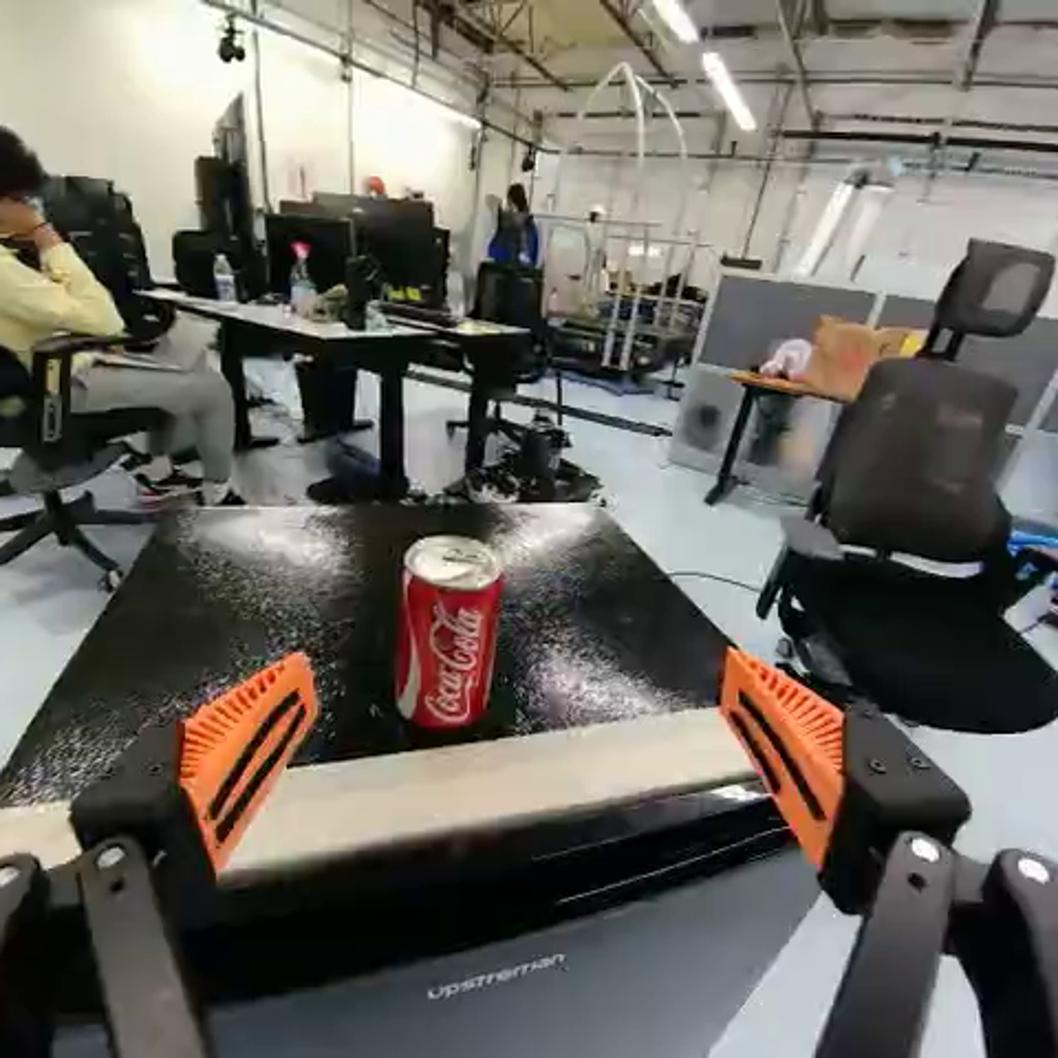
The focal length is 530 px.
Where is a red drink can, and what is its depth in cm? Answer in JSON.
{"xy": [448, 640], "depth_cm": 29.0}
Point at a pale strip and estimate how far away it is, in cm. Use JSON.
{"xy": [521, 796], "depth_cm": 28.1}
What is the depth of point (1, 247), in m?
1.165
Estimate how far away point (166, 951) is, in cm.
8.8
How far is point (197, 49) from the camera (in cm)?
525.9
